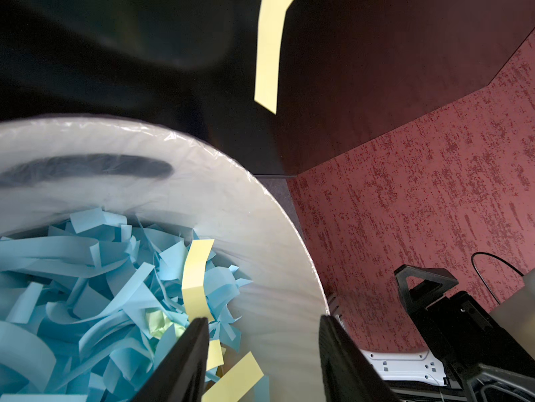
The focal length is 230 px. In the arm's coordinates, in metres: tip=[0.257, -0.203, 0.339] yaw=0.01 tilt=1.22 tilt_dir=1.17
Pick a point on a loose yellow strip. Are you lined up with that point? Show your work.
Loose yellow strip: at (196, 274)
Going straight down, the gripper lands at: (151, 336)
Gap right in the picture ≈ 0.025 m
Gap up in the picture ≈ 0.043 m
Picture right, in the arm's axes = (cos(yaw), sin(yaw)) = (cos(0.01), sin(0.01)) = (1.000, 0.010)
Picture up, in the arm's axes = (-sin(yaw), cos(yaw)) = (-0.010, 1.000)
Move = gap right × picture right + gap up × picture up = 0.025 × (1.000, 0.010) + 0.043 × (-0.010, 1.000) = (0.025, 0.043) m
Target = tip + move = (0.257, -0.203) + (0.025, 0.043) = (0.282, -0.160) m
Distance to move = √(0.025² + 0.043²) = 0.050 m
Lined up (within 0.02 m)? 0.050 ≥ 0.02, so no
